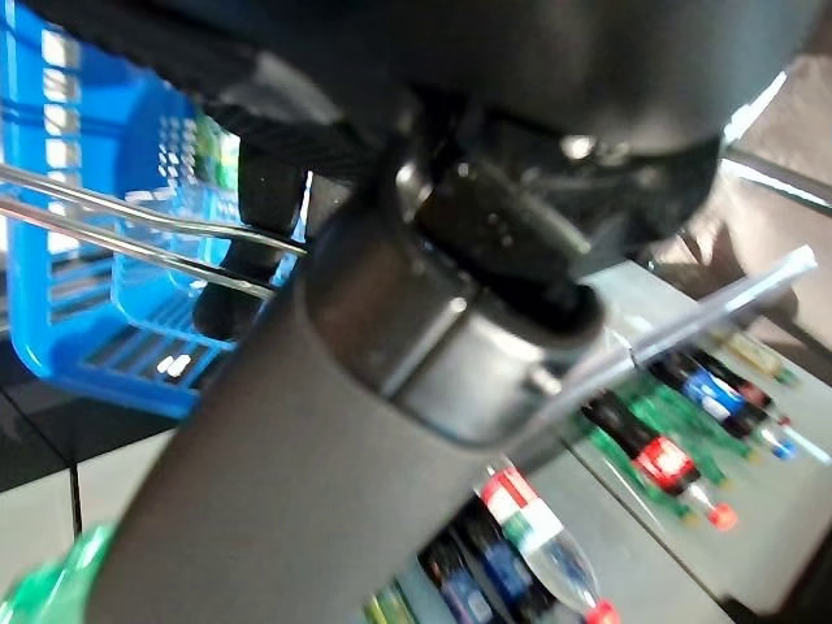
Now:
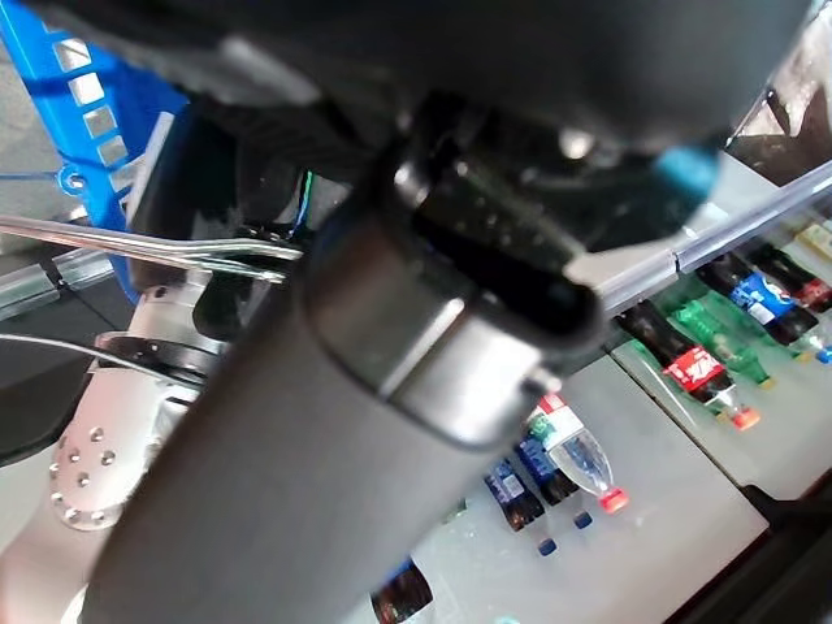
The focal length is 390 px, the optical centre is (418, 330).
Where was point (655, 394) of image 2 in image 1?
[620, 494]
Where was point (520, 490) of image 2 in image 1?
[486, 611]
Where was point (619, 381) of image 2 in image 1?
[583, 479]
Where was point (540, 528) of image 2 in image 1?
out of view
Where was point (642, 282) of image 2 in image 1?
[605, 372]
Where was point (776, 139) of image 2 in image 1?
[691, 267]
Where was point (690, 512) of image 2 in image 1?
out of view
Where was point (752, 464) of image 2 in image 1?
[724, 573]
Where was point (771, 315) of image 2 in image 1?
[723, 408]
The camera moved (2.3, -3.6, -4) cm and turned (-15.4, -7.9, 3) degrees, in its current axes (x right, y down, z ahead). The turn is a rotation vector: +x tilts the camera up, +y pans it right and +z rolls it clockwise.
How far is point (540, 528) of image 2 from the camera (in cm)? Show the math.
Same point in image 1: out of view, so can't triangulate
Depth ≈ 64.5 cm
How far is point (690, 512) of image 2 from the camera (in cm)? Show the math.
Same point in image 1: out of view, so can't triangulate
Depth ≈ 63.0 cm
